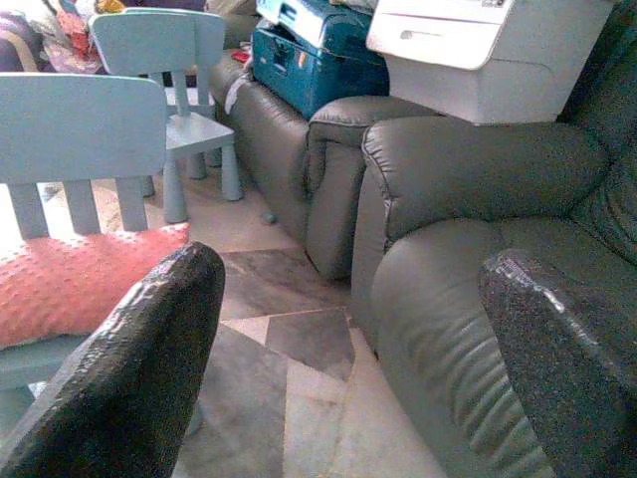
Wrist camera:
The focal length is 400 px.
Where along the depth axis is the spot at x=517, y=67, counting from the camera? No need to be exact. ~85 centimeters
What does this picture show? A cluttered room with dark leather-look sofas on the right, small pale blue chairs on the left and a patterned floor between them, with dark gripper fingers in the foreground.
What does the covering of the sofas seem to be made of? Leather or imitation leather
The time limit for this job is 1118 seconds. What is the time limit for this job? The time limit is 1118 seconds.
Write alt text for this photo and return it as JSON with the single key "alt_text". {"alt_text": "View from a gripper between dark sofas holding storage boxes and small pale blue chairs"}
